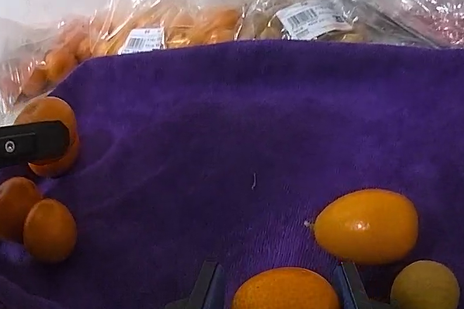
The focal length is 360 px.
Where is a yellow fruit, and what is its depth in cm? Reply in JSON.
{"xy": [370, 226], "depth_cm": 13.2}
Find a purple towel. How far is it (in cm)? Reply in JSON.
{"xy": [214, 153], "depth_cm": 21.1}
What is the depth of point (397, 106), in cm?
21.5
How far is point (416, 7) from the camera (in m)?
0.245
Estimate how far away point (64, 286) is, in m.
0.157
